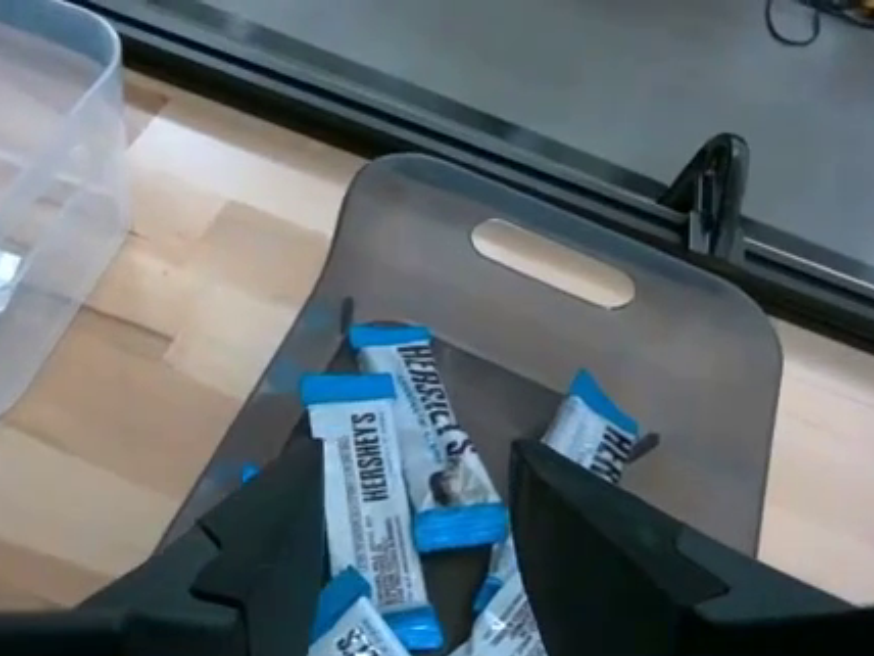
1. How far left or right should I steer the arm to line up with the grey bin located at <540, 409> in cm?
right: 5.5
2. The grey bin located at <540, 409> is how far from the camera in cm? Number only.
26.0
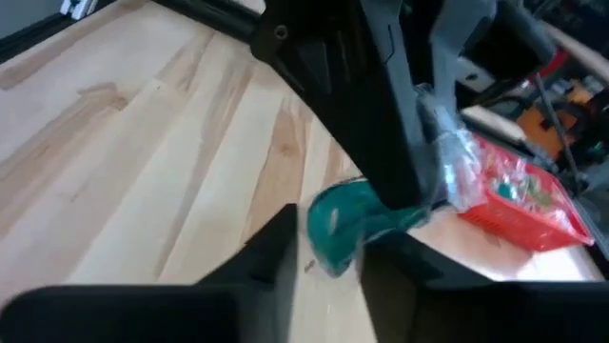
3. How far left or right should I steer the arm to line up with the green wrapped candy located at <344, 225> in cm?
right: 0.2
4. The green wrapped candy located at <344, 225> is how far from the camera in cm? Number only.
9.4
